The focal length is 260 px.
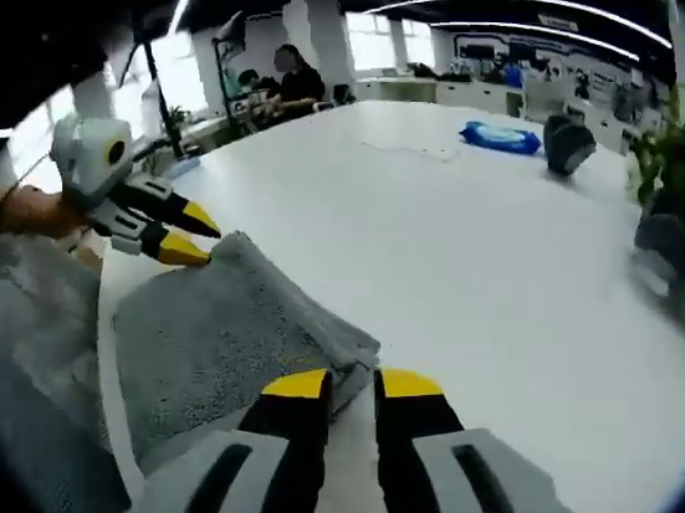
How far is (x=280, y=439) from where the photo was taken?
0.058 metres

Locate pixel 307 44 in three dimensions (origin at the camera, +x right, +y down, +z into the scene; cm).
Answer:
(-59.0, -353.6, 330.0)

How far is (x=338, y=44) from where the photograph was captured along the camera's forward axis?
3.505 metres

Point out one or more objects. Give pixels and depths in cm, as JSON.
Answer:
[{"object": "towel", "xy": [220, 335], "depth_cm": 16.5}]

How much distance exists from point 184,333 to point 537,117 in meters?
2.786

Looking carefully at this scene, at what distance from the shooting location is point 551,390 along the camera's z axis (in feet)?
0.380

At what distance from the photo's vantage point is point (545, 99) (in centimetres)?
154.7

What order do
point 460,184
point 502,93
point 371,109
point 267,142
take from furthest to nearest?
point 502,93 → point 371,109 → point 267,142 → point 460,184

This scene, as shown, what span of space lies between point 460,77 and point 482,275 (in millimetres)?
2991

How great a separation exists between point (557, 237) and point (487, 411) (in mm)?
218

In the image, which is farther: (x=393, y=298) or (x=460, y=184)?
(x=460, y=184)

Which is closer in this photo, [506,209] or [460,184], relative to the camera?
[506,209]

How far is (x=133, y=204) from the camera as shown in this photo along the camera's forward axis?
0.654ft

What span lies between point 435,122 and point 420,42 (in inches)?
249.61

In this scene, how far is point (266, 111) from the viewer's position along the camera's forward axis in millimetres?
2159

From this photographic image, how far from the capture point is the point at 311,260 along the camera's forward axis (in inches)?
9.90

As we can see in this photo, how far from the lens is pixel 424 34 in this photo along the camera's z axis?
14.467ft

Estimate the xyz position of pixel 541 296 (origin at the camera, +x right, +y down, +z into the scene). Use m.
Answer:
(0.168, 0.034, 0.175)
